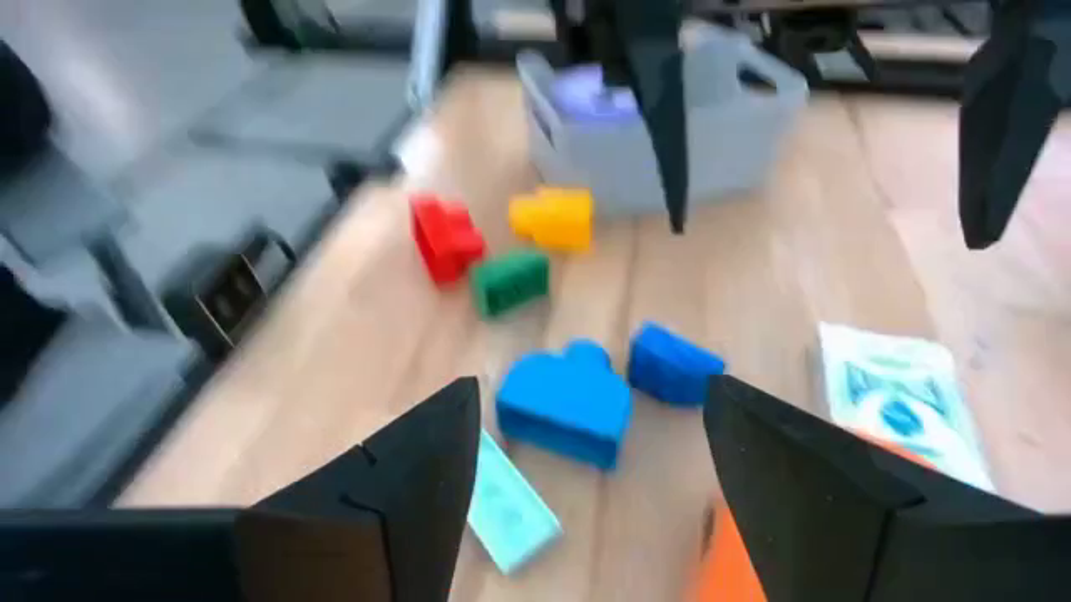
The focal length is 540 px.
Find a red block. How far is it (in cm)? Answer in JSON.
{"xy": [447, 236], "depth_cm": 35.5}
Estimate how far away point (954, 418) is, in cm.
26.3
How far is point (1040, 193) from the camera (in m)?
0.430
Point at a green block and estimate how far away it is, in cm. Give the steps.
Position in the image: (511, 276)
Edges: (474, 295), (548, 263)
Apparent span = sqrt((548 - 474)**2 + (295 - 263)**2) = 81 px
Actual span ~ 5.0 cm
Depth = focal length * actual span / apparent span = 540 * 5.0 / 81 = 33.3 cm
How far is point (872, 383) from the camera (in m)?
0.279
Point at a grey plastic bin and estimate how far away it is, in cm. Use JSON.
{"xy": [589, 153], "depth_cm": 36.9}
